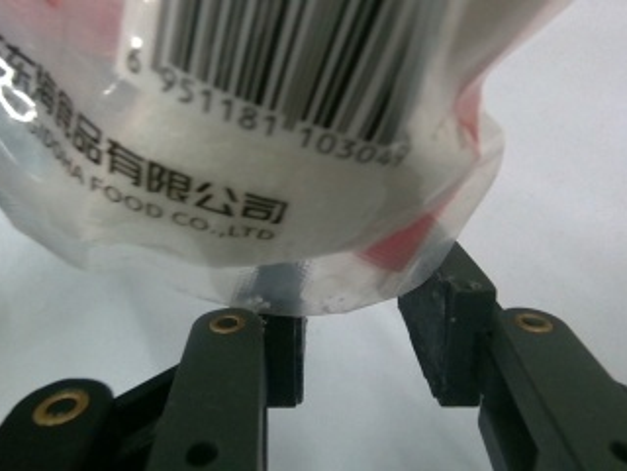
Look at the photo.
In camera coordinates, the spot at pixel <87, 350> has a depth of 201 mm.
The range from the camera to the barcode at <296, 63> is 42 mm.
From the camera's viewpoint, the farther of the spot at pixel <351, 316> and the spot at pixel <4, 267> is the spot at pixel <4, 267>.
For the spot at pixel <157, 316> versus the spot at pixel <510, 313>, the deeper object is the spot at pixel <157, 316>.
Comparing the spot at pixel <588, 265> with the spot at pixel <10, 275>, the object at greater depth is the spot at pixel <10, 275>.
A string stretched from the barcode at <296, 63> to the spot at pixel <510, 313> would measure 57 mm.
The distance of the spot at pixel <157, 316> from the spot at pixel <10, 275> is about 144 mm.
